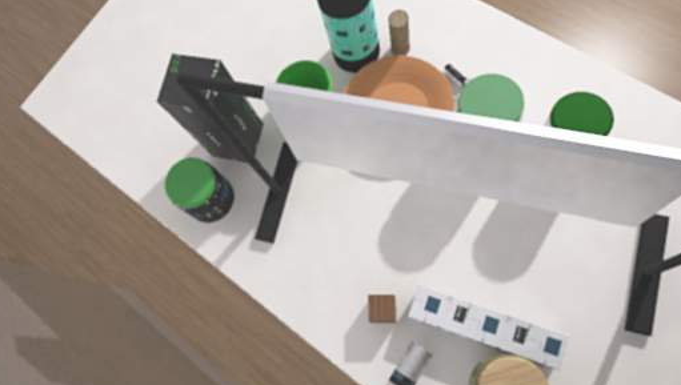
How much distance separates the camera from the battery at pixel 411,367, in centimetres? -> 75.2 centimetres
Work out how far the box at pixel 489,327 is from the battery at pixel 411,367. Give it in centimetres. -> 11.4 centimetres
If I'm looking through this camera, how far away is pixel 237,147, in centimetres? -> 67.6 centimetres
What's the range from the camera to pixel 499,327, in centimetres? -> 74.7 centimetres
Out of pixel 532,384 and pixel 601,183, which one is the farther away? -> pixel 532,384
